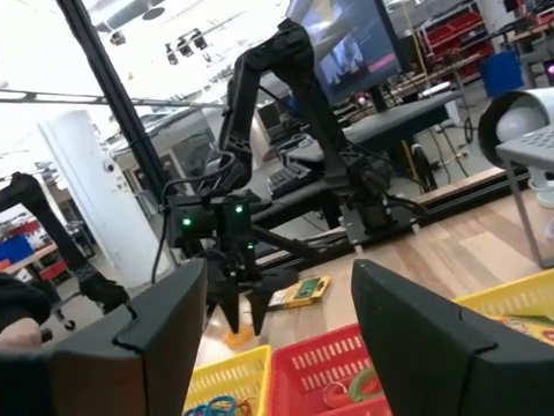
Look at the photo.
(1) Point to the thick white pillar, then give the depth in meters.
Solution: [88, 184], 3.73 m
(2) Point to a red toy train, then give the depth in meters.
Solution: I don't see the red toy train anywhere in the frame.
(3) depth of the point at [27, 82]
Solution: Around 3.27 m
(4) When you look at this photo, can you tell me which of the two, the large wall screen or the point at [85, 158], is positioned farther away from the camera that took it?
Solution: The point at [85, 158]
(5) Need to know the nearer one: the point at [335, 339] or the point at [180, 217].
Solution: The point at [335, 339]
